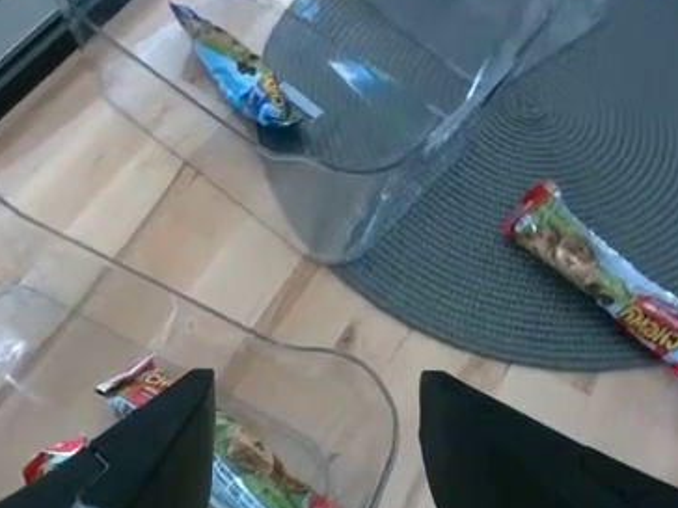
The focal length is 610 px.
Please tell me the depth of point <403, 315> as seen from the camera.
35.1 cm
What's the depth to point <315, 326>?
34.2 cm
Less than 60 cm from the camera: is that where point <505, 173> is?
yes
